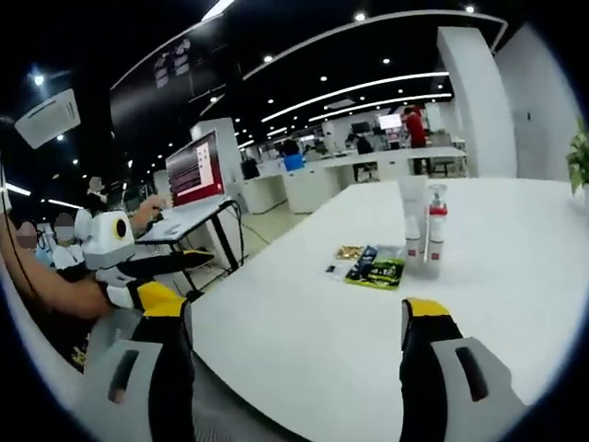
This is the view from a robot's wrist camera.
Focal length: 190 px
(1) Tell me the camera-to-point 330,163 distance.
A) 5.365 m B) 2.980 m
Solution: B) 2.980 m
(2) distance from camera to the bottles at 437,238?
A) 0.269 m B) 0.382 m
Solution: A) 0.269 m
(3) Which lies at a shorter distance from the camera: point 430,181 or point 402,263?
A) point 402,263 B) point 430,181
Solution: A) point 402,263
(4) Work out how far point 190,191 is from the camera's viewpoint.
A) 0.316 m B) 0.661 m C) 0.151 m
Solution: B) 0.661 m
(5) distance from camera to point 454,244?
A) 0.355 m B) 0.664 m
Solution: A) 0.355 m
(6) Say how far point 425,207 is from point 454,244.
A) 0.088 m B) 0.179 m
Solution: B) 0.179 m
